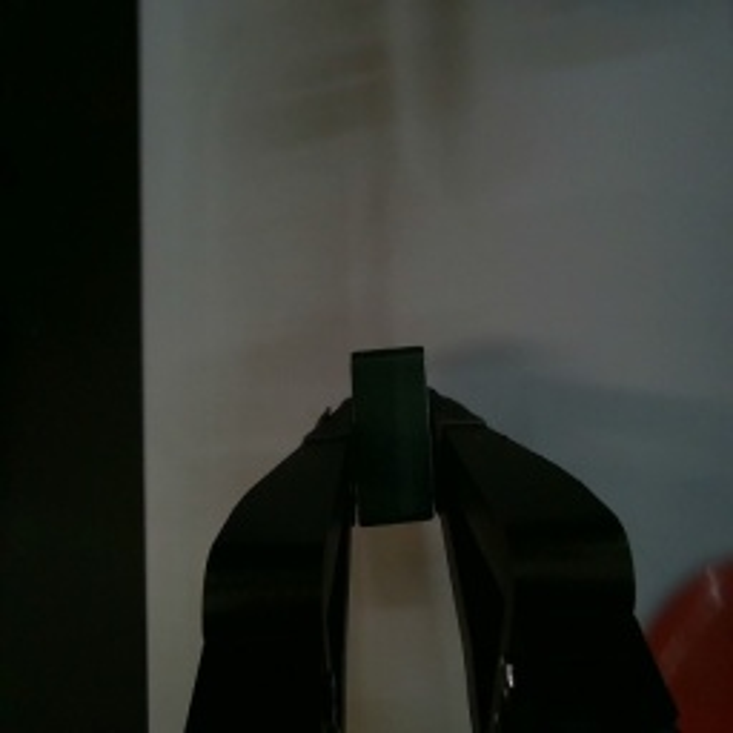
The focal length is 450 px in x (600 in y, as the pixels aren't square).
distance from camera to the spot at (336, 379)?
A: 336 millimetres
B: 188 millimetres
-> B
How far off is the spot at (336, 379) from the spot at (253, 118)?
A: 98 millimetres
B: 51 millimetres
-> A
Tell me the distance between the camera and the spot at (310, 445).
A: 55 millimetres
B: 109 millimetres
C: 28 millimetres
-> B
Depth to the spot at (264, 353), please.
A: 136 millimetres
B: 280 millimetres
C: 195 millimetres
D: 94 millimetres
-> C
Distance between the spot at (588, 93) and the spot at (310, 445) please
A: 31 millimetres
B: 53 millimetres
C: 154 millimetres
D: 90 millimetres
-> C
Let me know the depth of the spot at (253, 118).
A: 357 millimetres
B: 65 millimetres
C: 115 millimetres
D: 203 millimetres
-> D
